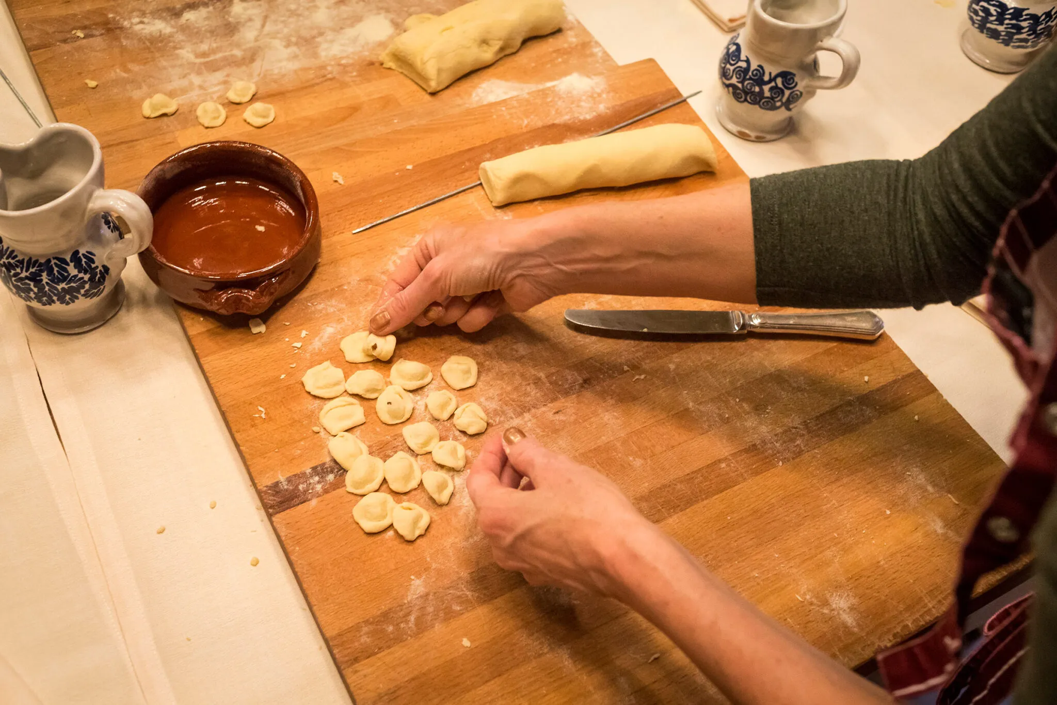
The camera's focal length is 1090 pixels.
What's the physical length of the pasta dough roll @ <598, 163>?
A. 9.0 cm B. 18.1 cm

B

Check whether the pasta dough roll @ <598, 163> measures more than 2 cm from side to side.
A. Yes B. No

A

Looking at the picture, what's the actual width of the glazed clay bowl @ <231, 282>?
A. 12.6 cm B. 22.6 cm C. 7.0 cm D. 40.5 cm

A

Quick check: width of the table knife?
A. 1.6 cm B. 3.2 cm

A

